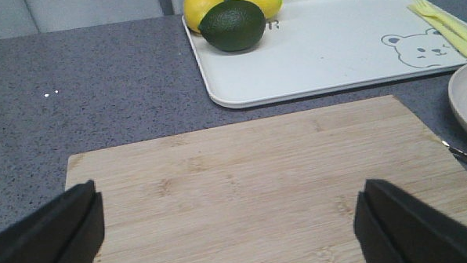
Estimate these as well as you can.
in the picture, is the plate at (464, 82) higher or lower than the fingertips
The plate at (464, 82) is higher in the picture.

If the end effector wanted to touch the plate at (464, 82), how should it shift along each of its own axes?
The gripper should go 10.0 inches right, 1.5 inches down and 11.7 inches forward.

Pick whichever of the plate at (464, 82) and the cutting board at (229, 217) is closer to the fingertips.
The nearer one: the cutting board.

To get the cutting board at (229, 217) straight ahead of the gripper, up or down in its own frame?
You'd move down.

